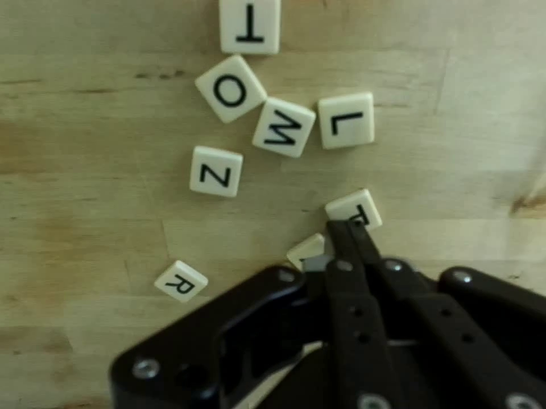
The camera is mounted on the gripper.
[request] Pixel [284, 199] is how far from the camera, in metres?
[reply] 0.173 meters
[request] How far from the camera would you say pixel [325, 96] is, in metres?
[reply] 0.148 meters
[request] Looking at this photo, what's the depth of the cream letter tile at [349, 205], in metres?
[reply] 0.173 meters
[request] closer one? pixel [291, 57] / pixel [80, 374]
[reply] pixel [291, 57]
